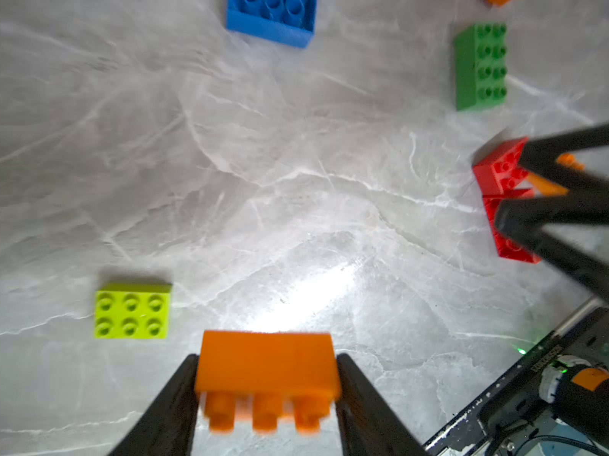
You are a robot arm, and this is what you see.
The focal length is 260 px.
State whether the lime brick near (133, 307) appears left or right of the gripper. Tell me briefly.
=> It's left for the lime brick near (133, 307).
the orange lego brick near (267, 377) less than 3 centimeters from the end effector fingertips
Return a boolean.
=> True
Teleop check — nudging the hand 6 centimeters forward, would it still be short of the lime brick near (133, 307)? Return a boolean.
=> True
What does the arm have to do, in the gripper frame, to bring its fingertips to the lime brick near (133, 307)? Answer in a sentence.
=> Move the gripper 9.4 centimeters left, 4.2 centimeters down and 7.4 centimeters forward.
